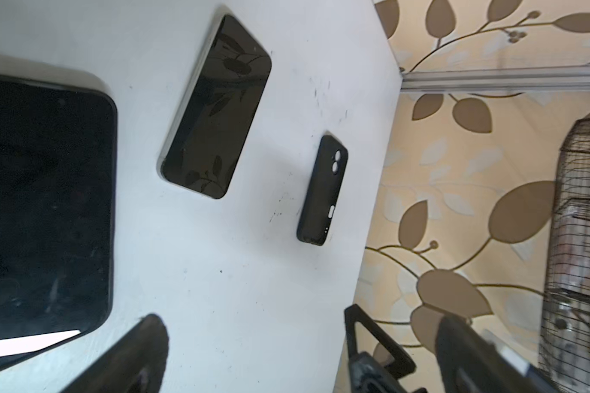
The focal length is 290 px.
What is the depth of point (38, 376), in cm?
17.8
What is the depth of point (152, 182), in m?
0.22
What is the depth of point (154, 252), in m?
0.23
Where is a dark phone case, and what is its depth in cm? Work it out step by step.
Location: (325, 183)
Edge pixels: (309, 242), (337, 140)
Apparent span = sqrt((337 - 309)^2 + (242 - 140)^2) = 106 px
Physical span ≈ 15.0 cm
Depth = focal length * physical span / apparent span = 290 * 15.0 / 106 = 41.0 cm
